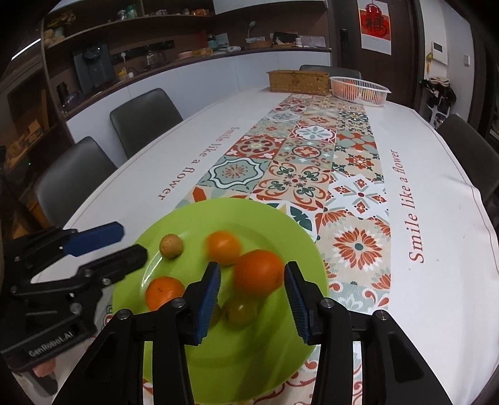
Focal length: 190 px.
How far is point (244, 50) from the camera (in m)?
1.320
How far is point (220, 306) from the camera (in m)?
0.161
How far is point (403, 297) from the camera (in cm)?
13.7
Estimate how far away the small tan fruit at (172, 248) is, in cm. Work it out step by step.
Physical span ≈ 2.7 cm
Endpoints: (165, 235), (177, 257)
Span in pixels = sqrt((177 - 165)^2 + (257 - 235)^2) = 25 px
Distance = focal length * physical span / span in pixels = 190 * 2.7 / 25 = 20.5 cm
